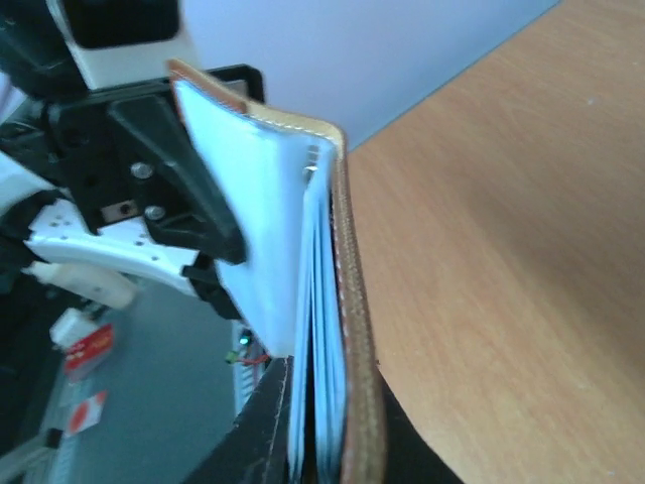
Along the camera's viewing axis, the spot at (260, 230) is 5 inches out.
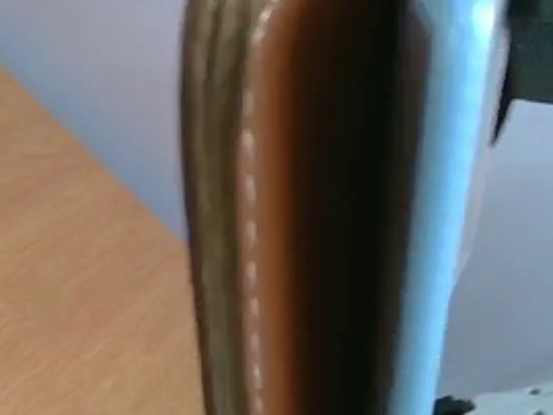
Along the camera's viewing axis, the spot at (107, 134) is 31 inches out.
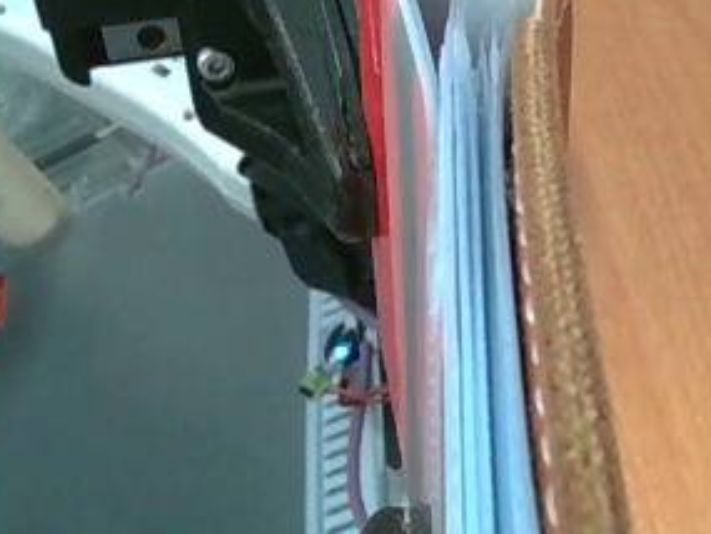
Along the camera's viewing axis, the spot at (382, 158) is 5 inches out.
